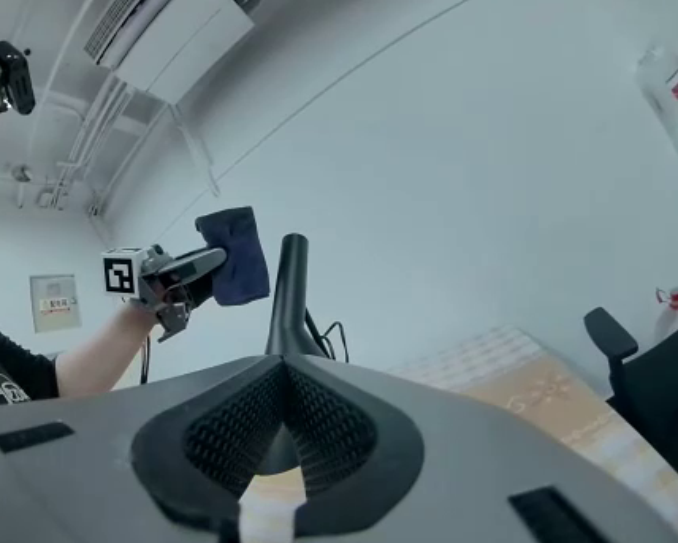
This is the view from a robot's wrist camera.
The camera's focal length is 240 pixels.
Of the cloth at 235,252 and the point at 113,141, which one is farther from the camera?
The point at 113,141, by depth.
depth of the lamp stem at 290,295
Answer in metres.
The camera is 0.322m from the lamp stem at 290,295.
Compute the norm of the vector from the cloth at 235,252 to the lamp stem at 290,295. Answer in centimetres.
I get 10.7cm.
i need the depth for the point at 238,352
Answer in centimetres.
It's about 141.6cm away.
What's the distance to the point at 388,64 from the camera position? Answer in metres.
0.997m or so.
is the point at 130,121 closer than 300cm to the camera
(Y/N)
Y
